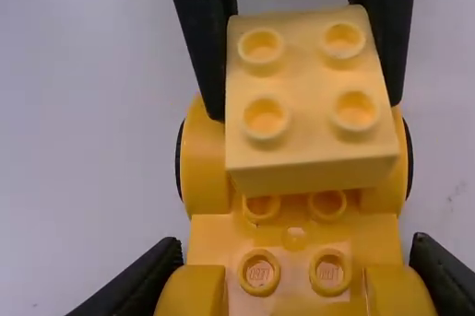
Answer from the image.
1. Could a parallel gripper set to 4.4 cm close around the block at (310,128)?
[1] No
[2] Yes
2
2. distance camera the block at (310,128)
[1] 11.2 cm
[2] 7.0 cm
2
